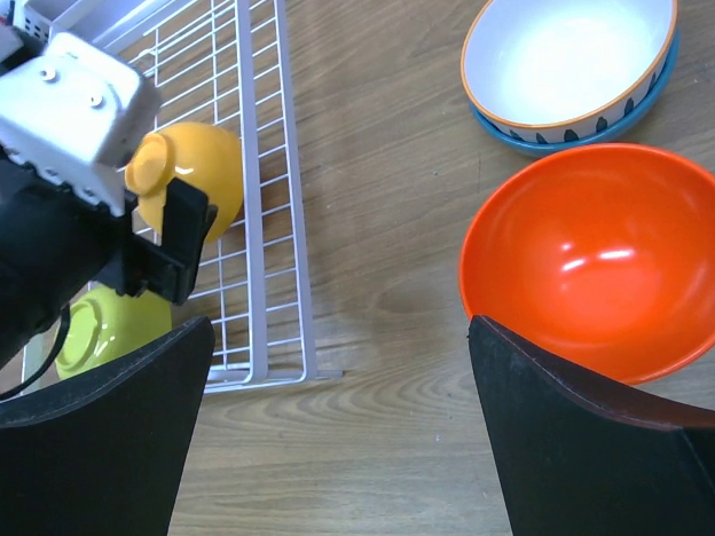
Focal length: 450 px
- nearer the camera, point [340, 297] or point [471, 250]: Point [471, 250]
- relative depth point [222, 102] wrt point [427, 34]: 0.11 meters
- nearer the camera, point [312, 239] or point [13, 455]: Point [13, 455]
